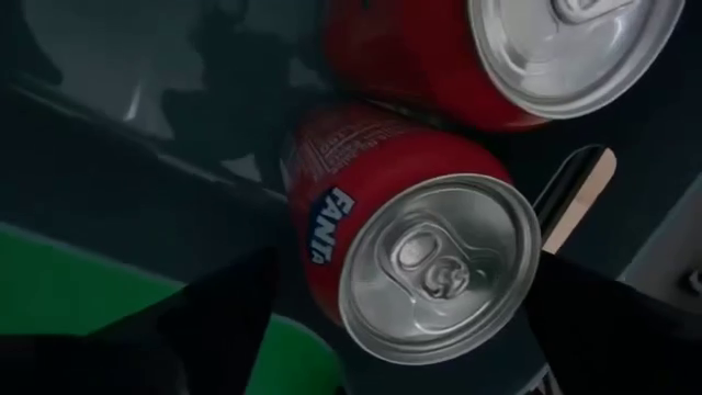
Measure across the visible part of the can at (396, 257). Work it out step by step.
Real size ~ 5.8 cm
Edges: (365, 349), (440, 131)
Size in the image = sqrt((440 - 365)**2 + (349 - 131)**2) = 231 px
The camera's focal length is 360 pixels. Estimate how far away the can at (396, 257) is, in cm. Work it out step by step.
Distance from the camera = focal length * real size / size in the image = 360 * 5.8 / 231 = 9.0 cm
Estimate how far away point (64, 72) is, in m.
0.16
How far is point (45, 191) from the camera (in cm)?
12.7
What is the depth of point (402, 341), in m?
0.09
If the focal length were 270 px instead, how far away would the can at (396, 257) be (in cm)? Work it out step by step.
Distance from the camera = focal length * real size / size in the image = 270 * 5.8 / 231 = 6.8 cm
